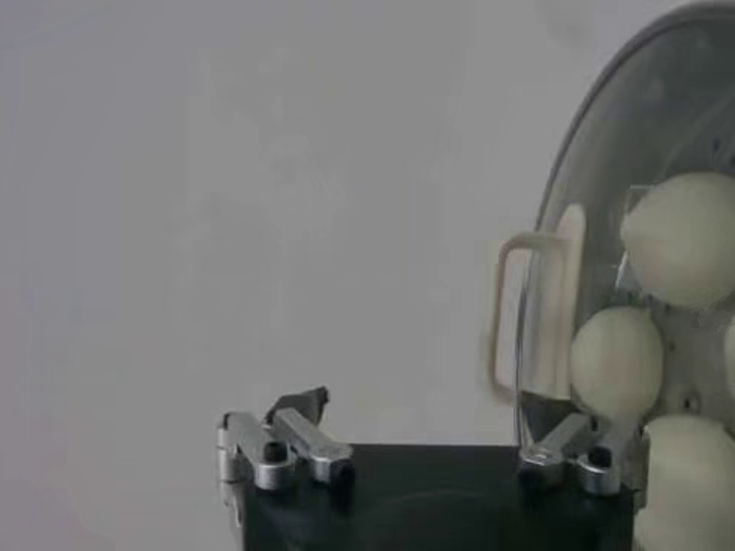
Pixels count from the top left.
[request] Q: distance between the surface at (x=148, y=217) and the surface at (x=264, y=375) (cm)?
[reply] 23.9 cm
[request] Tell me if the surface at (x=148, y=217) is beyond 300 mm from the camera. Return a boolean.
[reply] true
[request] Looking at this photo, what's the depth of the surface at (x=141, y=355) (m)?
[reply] 0.622 m
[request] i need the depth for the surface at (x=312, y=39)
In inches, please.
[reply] 22.9 in
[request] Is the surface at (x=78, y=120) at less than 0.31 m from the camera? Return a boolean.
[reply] false
